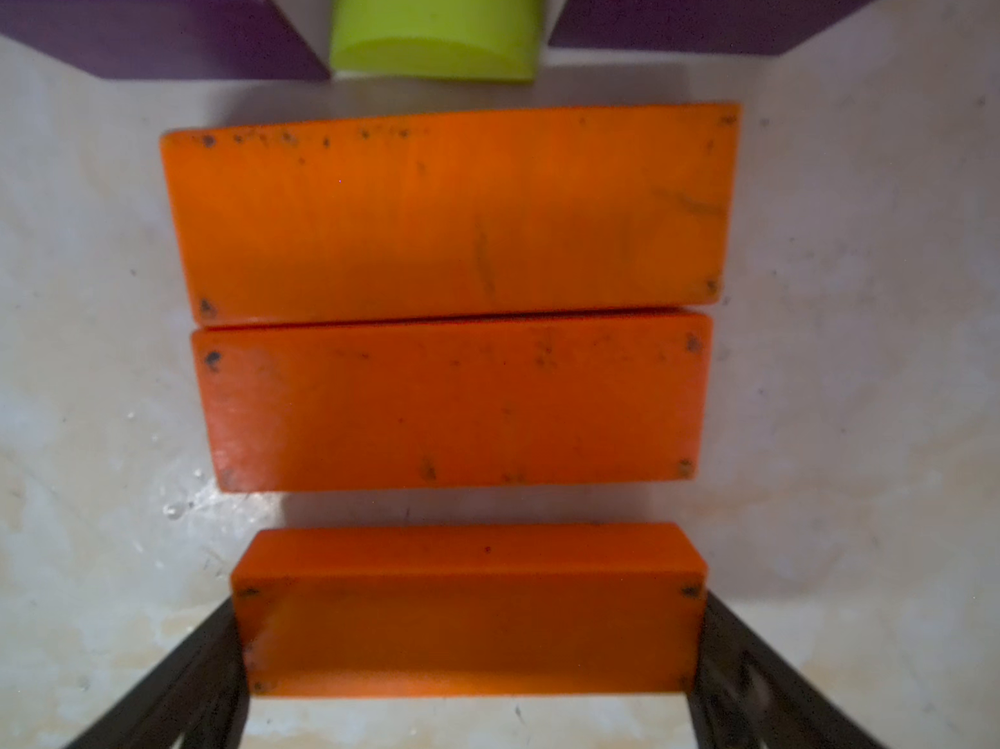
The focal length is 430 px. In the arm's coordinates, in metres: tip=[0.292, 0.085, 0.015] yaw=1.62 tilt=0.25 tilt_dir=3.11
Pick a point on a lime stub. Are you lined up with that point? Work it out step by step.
Lime stub: at (432, 38)
Where the gripper would land: (453, 619)
Error right in the picture ≈ -0.004 m
Error up in the picture ≈ 0.100 m
Picture right, in the arm's axes = (cos(yaw), sin(yaw)) = (cos(1.62), sin(1.62)) = (-0.049, 0.999)
Picture up, in the arm's axes = (-sin(yaw), cos(yaw)) = (-0.999, -0.049)
Move = error right * picture right + error up * picture up = -0.004 * (-0.049, 0.999) + 0.100 * (-0.999, -0.049) = (-0.100, -0.009) m
New position = tip + move = (0.292, 0.085) + (-0.100, -0.009) = (0.192, 0.076) m
Length of the move = sqrt((-0.100)^2 + (-0.009)^2) = 0.100 m
Lined up (within 0.02 m)? 0.100 >= 0.02, so no
